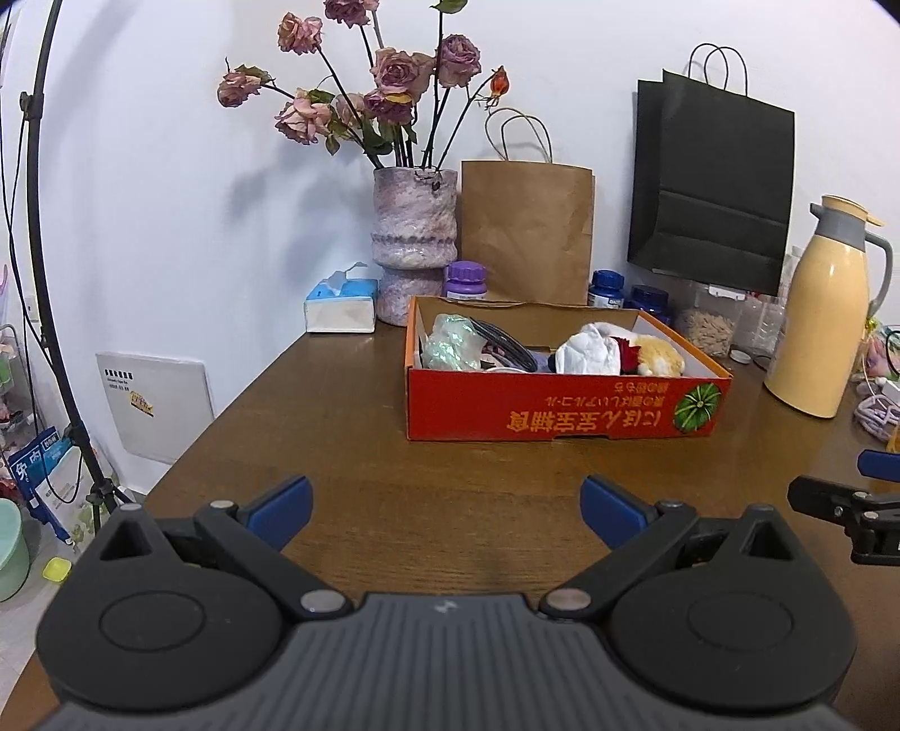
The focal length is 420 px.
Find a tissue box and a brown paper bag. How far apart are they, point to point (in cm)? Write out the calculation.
Tissue box: pixel (345, 310), depth ~ 58.0 cm
Brown paper bag: pixel (526, 216), depth ~ 58.1 cm
Offset across the image ~ 29.8 cm
Depth offset = 58.1 - 58.0 = 0.1 cm
Straight-line distance = sqrt(offset across the image**2 + depth offset**2) = sqrt(29.8**2 + 0.1**2) = 29.8 cm
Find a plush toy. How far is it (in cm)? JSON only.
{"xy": [657, 359], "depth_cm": 38.3}
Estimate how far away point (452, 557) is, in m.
0.248
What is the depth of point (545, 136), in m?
0.587
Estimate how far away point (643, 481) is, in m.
0.321
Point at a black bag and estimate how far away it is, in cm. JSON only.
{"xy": [714, 153], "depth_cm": 47.0}
